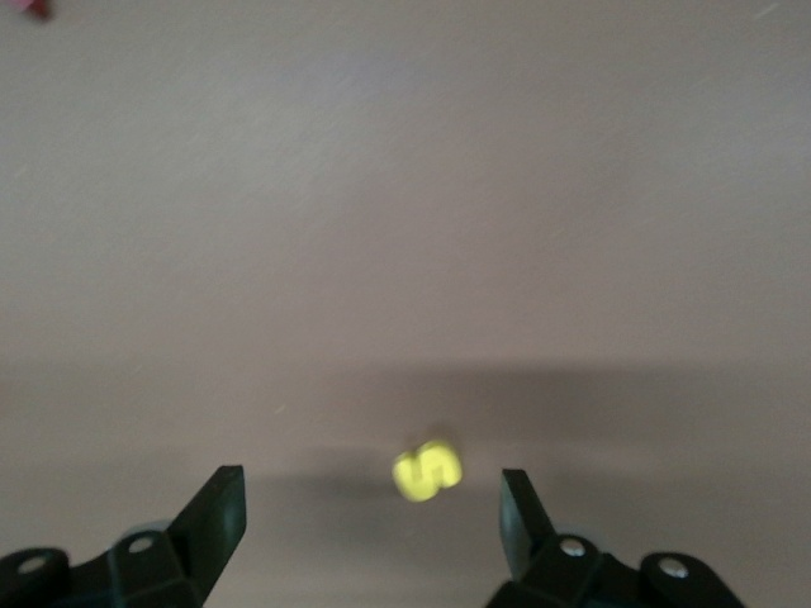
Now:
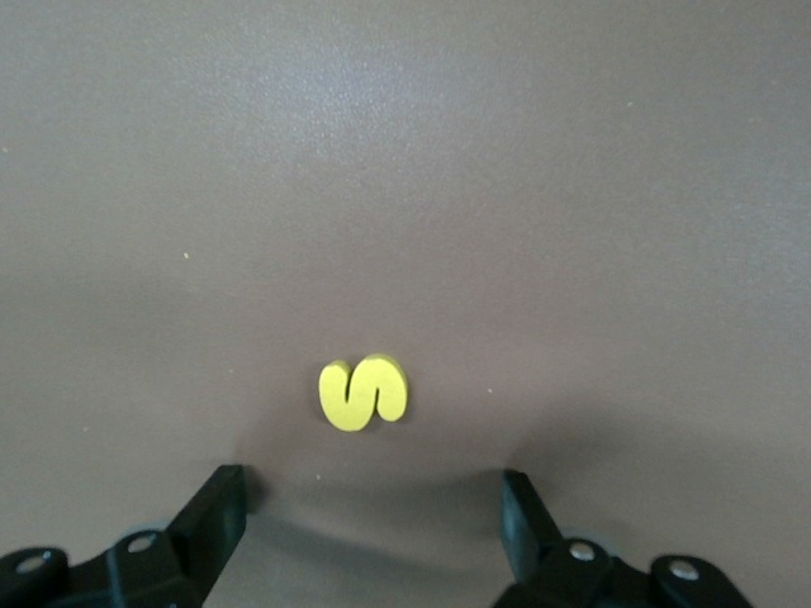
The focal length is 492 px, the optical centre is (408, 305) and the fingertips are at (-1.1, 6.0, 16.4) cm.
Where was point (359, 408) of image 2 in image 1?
[426, 483]
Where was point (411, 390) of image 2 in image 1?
[464, 463]
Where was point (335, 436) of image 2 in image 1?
[409, 506]
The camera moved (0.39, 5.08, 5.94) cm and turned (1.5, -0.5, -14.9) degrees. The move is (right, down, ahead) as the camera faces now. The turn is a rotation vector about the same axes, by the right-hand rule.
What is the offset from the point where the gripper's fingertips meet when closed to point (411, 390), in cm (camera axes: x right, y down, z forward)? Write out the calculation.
In image 1: (464, 463)
Lens distortion: small
Corrected for the turn = (464, 463) rotated by (-1.5, 0.5, 14.9) degrees = (424, 487)
Parallax in y = 487 - 390 = 97 px
Pixels from centre = 487 - 305 = 182 px
Depth = (focal length × move down - pixels from centre × move ahead) / parallax = (492 × 5.08 - 182 × 5.94) / 97 = (2499.36 - 1081.08) / 97 = 1418.28 / 97 = 14.6 cm
Right of the camera = (x - centre x) × depth / focal length = (411 - 408) × 14.6 / 492 = 0.1 cm
Down from the camera = (y - centre y) × depth / focal length = (390 - 305) × 14.6 / 492 = 2.5 cm
Offset = (right, down, depth) - fingertips = (0.1, 2.5, 14.6) - (-1.1, 6.0, 16.4) = (1.2, -3.5, -1.8) cm
Between the fingers? no
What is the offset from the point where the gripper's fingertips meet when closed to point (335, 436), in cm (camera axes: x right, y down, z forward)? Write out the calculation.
In image 1: (409, 506)
Lens distortion: small
Corrected for the turn = (409, 506) rotated by (-1.5, 0.5, 14.9) degrees = (359, 515)
Parallax in y = 515 - 436 = 79 px
Pixels from centre = 515 - 305 = 210 px
Depth = (focal length × move down - pixels from centre × move ahead) / parallax = (492 × 5.08 - 210 × 5.94) / 79 = (2499.36 - 1247.4) / 79 = 1251.96 / 79 = 15.8 cm
Right of the camera = (x - centre x) × depth / focal length = (335 - 408) × 15.8 / 492 = -2.3 cm
Down from the camera = (y - centre y) × depth / focal length = (436 - 305) × 15.8 / 492 = 4.2 cm
Offset = (right, down, depth) - fingertips = (-2.3, 4.2, 15.8) - (-1.1, 6.0, 16.4) = (-1.2, -1.8, -0.6) cm
Between the fingers? no
